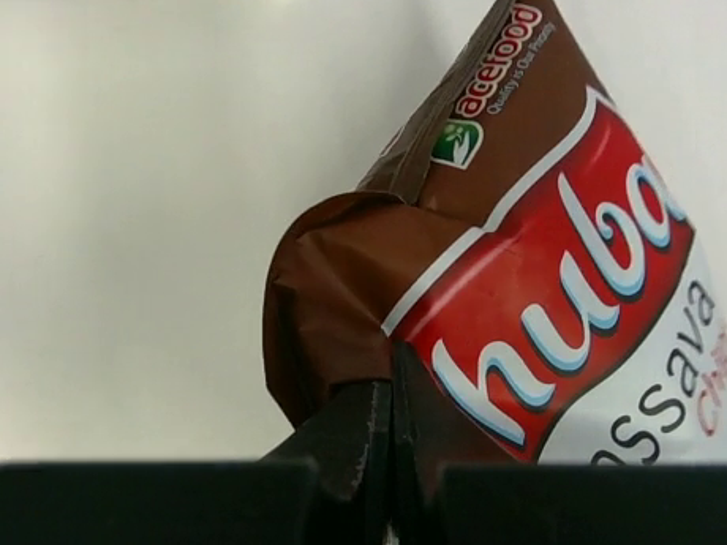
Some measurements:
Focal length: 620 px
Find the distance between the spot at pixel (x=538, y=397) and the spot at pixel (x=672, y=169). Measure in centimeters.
approximately 22.7 cm
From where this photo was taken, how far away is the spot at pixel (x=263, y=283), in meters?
approximately 0.257 m
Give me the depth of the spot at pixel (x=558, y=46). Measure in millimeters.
approximately 160 mm
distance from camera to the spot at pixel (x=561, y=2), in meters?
approximately 0.297 m
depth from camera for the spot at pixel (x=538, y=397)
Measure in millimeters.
approximately 131 mm
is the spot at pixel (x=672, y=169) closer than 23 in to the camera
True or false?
true
